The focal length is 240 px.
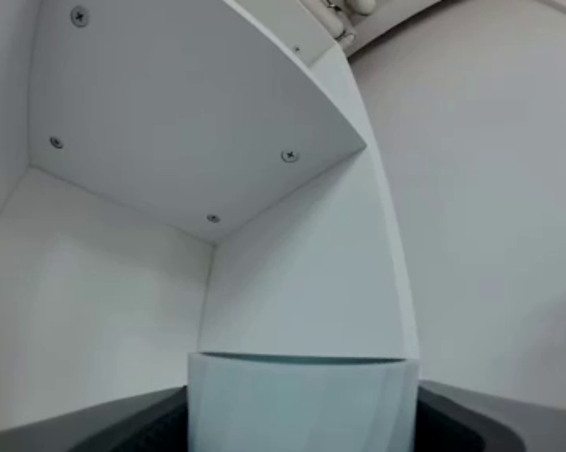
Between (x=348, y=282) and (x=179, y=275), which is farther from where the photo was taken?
(x=179, y=275)

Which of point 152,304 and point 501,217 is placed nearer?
point 152,304

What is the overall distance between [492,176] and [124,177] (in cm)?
62.8

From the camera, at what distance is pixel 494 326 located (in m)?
0.286

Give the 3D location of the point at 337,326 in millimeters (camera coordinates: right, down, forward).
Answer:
(34, 61, 135)

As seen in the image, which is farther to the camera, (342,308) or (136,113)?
(136,113)

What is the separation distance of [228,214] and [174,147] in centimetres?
9.5

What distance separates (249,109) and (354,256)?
126 mm

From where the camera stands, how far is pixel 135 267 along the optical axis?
0.804 ft

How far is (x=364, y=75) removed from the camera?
990 mm

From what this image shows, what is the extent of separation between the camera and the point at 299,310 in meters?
0.165

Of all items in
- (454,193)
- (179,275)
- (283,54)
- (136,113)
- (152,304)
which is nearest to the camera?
(283,54)

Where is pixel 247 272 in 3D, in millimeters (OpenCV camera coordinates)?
(-37, 47, 238)

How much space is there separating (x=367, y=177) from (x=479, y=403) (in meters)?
0.155

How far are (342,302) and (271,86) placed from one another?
5.84 inches

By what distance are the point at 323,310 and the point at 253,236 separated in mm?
130

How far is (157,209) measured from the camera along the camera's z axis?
0.261m

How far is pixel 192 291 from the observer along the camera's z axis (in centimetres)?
28.0

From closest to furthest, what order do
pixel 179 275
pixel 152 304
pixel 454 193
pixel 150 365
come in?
pixel 150 365
pixel 152 304
pixel 179 275
pixel 454 193

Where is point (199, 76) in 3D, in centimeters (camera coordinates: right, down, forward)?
(-5.4, -10.0, 14.8)

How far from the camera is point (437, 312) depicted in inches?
14.55

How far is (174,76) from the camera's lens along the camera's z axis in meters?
0.147

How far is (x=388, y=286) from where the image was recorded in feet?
0.405
